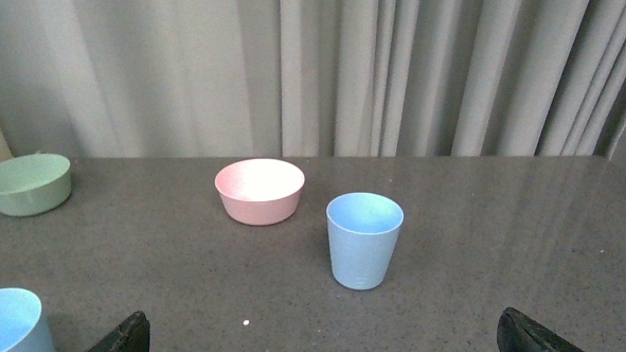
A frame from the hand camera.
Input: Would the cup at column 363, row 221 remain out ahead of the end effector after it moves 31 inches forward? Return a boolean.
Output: false
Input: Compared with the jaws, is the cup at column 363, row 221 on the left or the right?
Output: That's right.
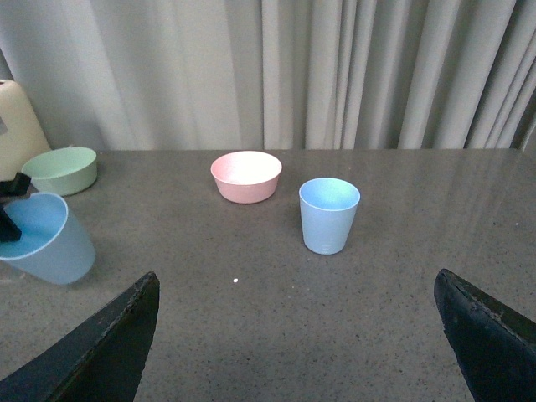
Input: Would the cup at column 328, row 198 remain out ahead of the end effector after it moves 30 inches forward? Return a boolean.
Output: false
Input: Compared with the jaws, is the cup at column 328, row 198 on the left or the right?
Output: That's right.
